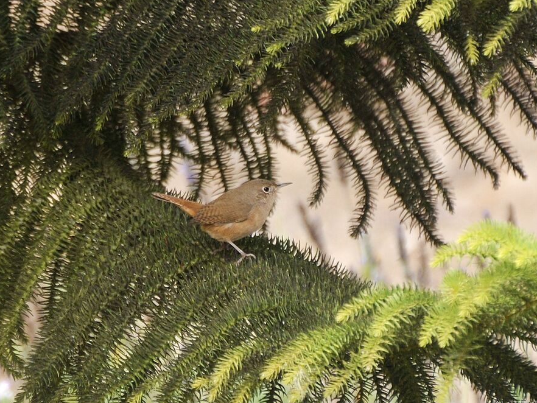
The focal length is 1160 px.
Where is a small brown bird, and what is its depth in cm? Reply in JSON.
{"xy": [232, 211], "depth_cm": 95.3}
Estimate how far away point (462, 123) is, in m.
0.918
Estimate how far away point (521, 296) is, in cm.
63.1
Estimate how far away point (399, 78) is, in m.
0.855
